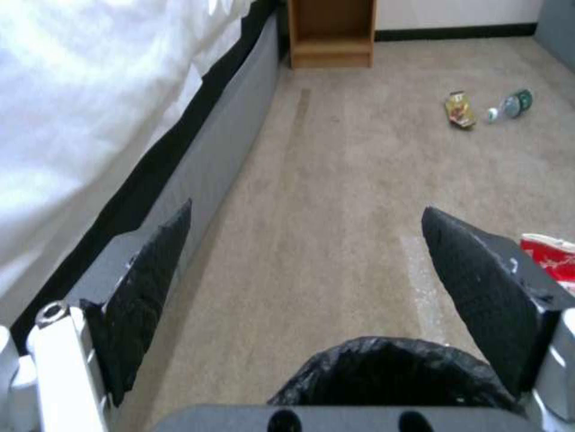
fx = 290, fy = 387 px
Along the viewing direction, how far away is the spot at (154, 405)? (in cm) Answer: 49.8 centimeters
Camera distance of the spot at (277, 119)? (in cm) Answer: 114.5 centimeters
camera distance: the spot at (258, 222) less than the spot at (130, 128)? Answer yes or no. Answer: no
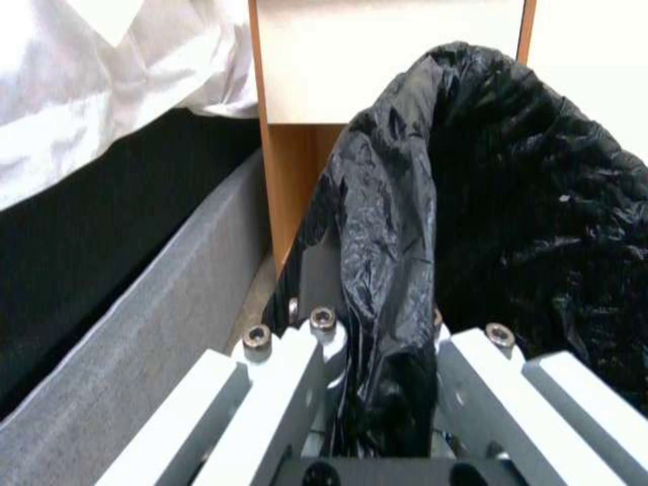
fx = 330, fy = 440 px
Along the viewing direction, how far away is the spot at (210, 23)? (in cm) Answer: 35.5 centimeters
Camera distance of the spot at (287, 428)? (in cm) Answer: 7.3 centimeters
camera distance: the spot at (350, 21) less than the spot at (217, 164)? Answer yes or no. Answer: yes
